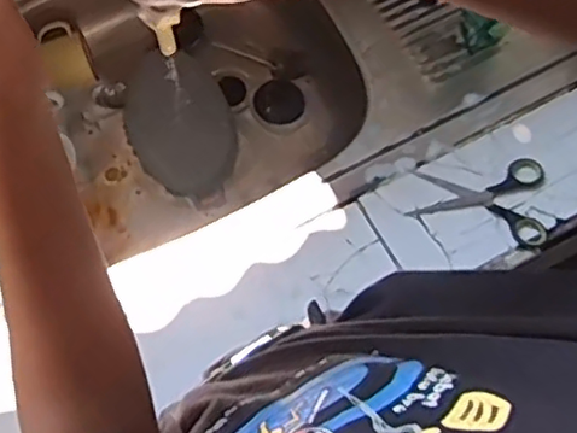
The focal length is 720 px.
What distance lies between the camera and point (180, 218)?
88.0cm

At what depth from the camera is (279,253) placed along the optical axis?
2.527ft

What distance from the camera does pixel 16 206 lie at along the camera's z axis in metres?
0.303

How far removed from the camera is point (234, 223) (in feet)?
2.590

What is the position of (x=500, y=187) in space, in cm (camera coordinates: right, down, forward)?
(22.1, -3.5, 81.2)

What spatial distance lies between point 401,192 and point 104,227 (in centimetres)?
36.3

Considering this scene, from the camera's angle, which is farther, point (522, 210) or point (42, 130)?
point (522, 210)

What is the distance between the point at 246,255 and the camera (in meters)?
0.767

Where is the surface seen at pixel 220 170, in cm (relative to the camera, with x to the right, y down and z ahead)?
(-8.6, -5.8, 88.8)

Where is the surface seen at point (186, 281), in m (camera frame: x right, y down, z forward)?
(-0.107, 0.066, 0.750)

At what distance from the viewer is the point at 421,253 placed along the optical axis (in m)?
0.790

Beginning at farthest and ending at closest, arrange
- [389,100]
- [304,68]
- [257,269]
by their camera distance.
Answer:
1. [304,68]
2. [389,100]
3. [257,269]

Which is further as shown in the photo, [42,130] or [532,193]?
[532,193]

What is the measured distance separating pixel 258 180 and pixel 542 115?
0.326 meters

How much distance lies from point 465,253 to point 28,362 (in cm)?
55.0

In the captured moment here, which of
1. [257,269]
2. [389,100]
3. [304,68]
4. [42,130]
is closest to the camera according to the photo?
[42,130]

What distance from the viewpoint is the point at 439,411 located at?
0.953 feet

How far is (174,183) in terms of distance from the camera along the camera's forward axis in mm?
881

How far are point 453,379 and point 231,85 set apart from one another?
70.3 cm

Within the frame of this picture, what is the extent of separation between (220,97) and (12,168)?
657 millimetres

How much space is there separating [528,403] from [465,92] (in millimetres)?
621

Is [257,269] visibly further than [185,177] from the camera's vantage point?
No

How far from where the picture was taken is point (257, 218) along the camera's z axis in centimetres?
79.2
